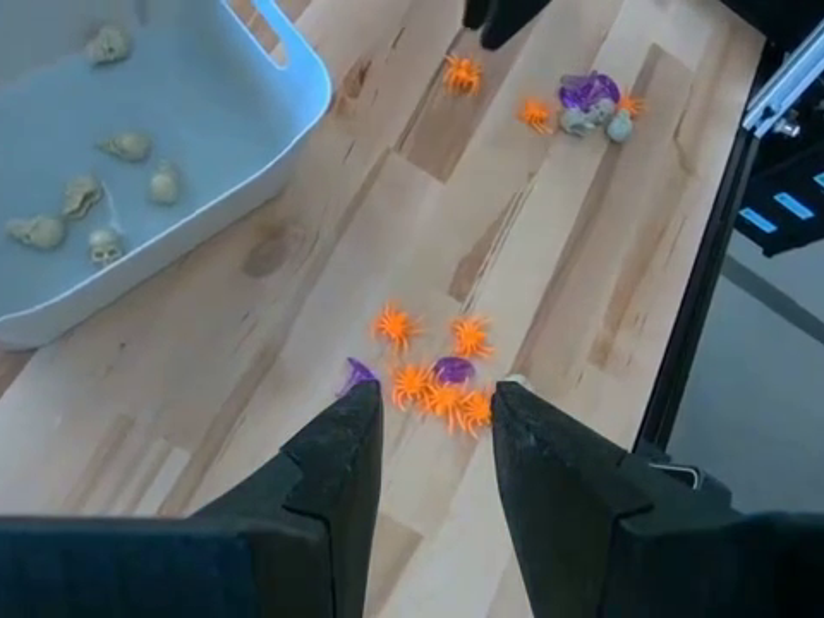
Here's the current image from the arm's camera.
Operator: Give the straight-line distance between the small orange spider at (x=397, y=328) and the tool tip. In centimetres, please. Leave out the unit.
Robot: 20.8
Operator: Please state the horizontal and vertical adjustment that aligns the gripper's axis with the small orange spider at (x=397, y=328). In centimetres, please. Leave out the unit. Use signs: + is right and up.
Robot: [-0.7, -6.1]
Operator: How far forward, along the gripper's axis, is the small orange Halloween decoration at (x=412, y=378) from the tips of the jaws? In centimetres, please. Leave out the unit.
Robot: 18.5
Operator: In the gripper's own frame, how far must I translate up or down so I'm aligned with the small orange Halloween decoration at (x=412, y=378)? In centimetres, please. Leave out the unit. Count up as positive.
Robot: -8.6
